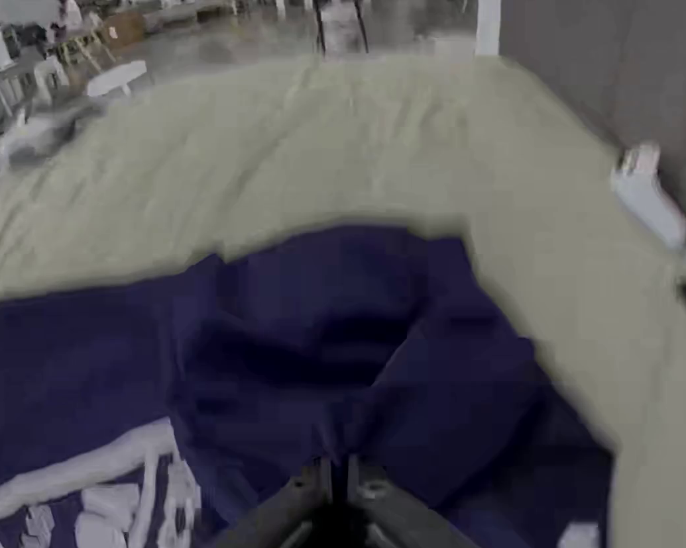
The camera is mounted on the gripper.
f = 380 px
less depth (the spot at (x=110, y=358) vs the spot at (x=331, y=118)) = The spot at (x=110, y=358).
less depth (the spot at (x=163, y=344) vs the spot at (x=87, y=141)) = The spot at (x=163, y=344).
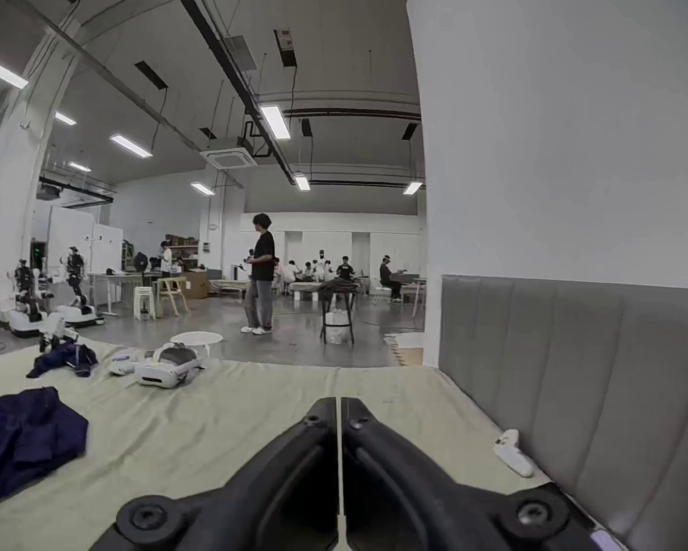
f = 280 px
less depth (the spot at (x=441, y=462) vs the spot at (x=301, y=93)) = The spot at (x=441, y=462).
less depth (the spot at (x=207, y=412) vs the spot at (x=132, y=218)) = The spot at (x=207, y=412).
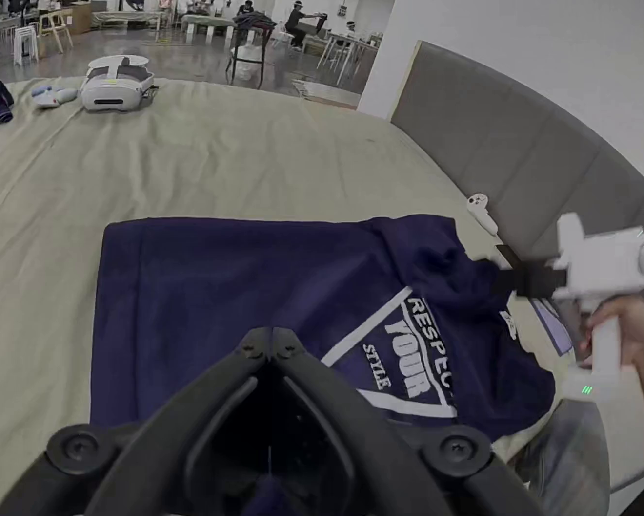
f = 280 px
less depth (the spot at (x=101, y=15) vs the spot at (x=113, y=43)) = The spot at (x=113, y=43).
less depth (the spot at (x=67, y=136) vs the spot at (x=67, y=262)) = The spot at (x=67, y=262).
